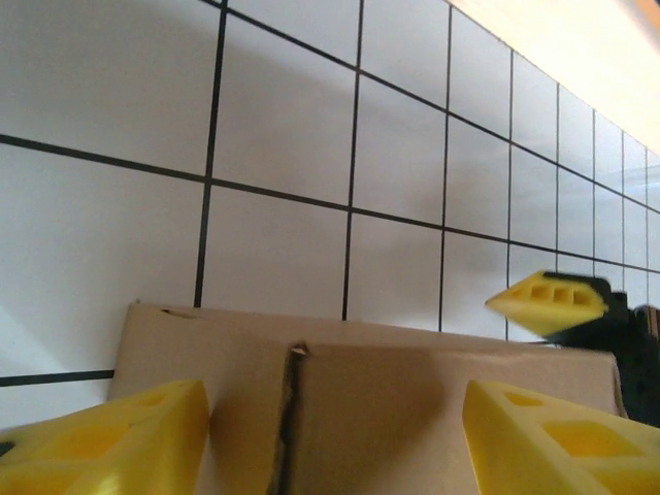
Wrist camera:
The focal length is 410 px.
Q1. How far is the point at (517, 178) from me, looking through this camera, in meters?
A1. Depth: 0.409 m.

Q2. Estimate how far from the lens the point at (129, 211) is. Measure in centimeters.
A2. Looks like 19.7 cm.

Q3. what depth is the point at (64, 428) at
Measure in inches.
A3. Roughly 2.7 in.

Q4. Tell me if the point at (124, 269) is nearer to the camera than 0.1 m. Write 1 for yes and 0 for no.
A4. 0

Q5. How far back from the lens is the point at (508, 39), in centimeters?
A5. The point at (508, 39) sits about 39.8 cm away.

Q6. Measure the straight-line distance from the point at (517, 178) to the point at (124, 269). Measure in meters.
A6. It comes to 0.368 m.

